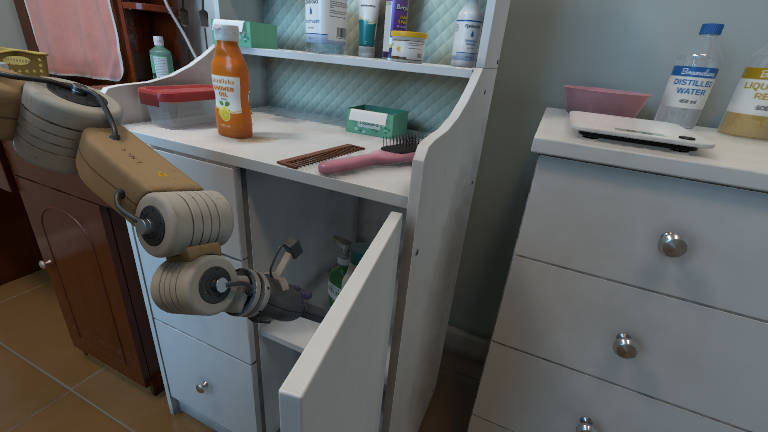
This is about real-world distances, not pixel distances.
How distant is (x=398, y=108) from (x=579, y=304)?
566 mm

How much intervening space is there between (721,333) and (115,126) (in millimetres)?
828

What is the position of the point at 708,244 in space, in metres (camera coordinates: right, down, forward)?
(0.424, 0.037, 0.477)

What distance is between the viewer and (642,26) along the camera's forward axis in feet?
2.558

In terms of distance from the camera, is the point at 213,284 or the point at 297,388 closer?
the point at 297,388

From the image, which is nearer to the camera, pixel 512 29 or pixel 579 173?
pixel 579 173

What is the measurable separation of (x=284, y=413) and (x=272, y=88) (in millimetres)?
942

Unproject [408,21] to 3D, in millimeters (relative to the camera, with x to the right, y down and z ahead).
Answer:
(53, -424, 795)

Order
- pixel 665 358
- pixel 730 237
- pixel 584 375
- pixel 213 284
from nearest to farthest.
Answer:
pixel 213 284 < pixel 730 237 < pixel 665 358 < pixel 584 375

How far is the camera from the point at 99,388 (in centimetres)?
104.3

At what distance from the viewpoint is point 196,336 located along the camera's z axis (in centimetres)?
79.9

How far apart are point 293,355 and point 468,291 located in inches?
22.99

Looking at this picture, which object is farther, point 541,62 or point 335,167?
point 541,62

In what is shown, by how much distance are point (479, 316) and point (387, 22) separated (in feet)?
2.977

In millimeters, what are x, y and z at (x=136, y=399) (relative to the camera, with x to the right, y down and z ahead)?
(-693, 514, 1021)

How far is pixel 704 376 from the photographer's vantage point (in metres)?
0.535

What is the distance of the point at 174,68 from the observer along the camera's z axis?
1.124 metres

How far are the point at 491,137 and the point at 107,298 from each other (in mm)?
1063

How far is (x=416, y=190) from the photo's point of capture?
0.454 meters

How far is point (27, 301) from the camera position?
4.398 ft

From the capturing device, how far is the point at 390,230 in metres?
0.423

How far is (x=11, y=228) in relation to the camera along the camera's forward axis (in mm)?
1396

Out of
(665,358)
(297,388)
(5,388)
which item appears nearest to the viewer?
(297,388)
